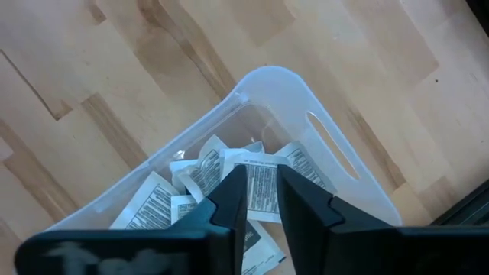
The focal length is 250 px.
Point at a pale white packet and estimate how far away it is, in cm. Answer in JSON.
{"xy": [260, 163], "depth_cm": 19.7}
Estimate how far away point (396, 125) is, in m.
0.228
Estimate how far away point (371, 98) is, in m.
0.226
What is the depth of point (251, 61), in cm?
21.8
